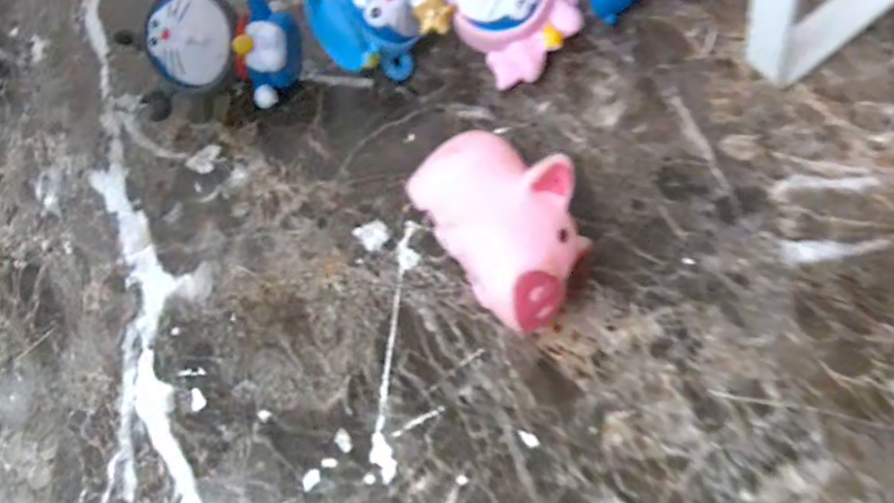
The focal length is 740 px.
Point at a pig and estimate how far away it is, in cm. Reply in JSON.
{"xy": [493, 206], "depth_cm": 15.8}
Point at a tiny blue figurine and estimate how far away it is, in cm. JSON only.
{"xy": [368, 26], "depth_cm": 20.1}
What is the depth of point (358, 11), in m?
0.199
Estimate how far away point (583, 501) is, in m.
0.157
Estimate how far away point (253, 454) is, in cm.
17.6
